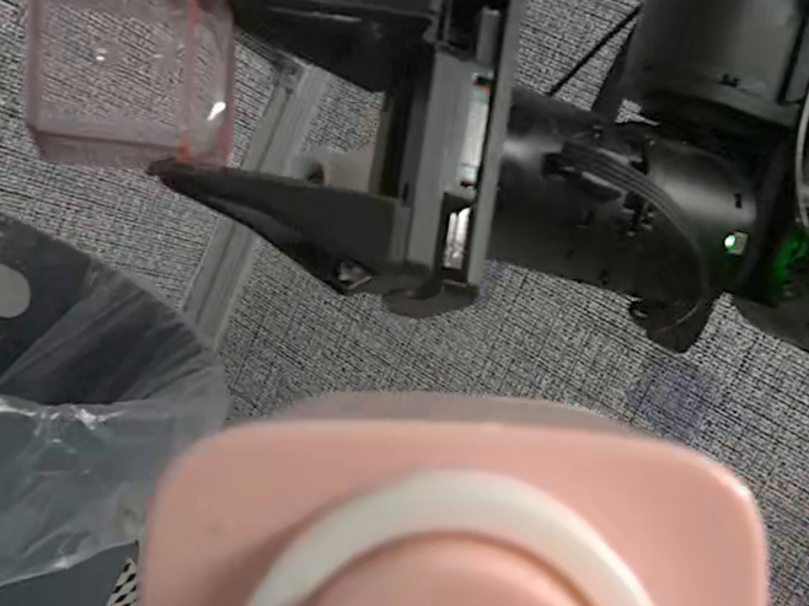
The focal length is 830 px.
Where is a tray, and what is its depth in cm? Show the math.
Location: (124, 63)
Opposite edges: (25, 65), (233, 73)
Size in pixels = sqrt((233 - 25)**2 + (73 - 65)**2) = 208 px
True size ~ 5.6 cm
Depth = focal length * true size / size in pixels = 830 * 5.6 / 208 = 22.3 cm
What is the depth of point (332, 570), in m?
0.067
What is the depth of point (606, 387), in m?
0.763
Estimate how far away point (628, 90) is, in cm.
29.4
